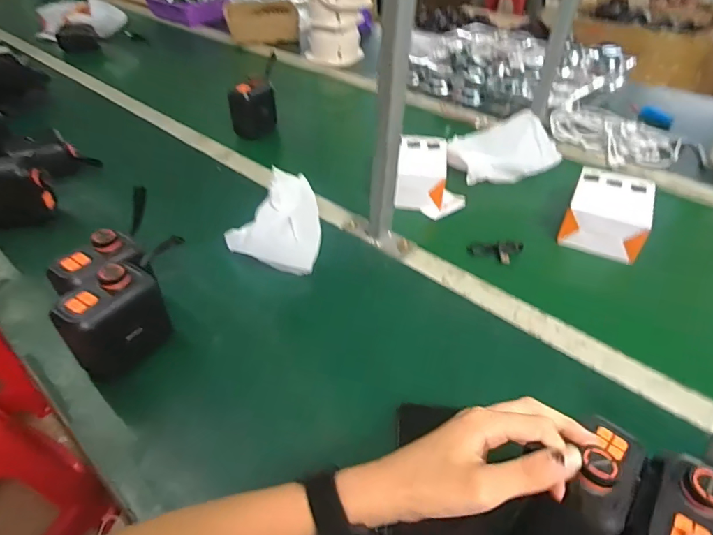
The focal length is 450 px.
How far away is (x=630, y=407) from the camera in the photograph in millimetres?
436

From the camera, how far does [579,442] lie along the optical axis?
29.5 centimetres

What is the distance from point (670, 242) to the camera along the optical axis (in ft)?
2.384

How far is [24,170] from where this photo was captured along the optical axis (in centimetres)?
62.3

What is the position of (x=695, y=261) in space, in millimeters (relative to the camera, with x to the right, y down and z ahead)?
(506, -9, 670)

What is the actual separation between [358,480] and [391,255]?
355 millimetres

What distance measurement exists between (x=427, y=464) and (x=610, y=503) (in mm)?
117

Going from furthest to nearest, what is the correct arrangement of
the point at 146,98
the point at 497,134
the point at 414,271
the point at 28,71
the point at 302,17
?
the point at 146,98
the point at 302,17
the point at 28,71
the point at 497,134
the point at 414,271

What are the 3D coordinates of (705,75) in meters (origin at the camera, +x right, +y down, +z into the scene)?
(1.490, -0.819, 1.914)

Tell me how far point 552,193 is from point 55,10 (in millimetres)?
1578

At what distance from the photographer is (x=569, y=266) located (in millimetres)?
751

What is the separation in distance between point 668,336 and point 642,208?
215mm

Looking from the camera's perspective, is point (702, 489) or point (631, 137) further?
point (631, 137)

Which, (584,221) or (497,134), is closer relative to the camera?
(584,221)

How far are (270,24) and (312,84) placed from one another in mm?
501

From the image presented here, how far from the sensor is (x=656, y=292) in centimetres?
68.4

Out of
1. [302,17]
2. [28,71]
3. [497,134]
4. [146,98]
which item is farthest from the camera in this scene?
[146,98]

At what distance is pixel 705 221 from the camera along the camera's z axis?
0.782 metres

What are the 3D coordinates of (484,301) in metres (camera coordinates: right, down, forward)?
(0.156, 0.041, 0.545)

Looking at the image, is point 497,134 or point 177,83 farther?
point 177,83

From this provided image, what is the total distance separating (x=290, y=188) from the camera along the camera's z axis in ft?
2.135

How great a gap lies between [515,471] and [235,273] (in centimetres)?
40.6

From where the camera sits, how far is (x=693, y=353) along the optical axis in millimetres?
652
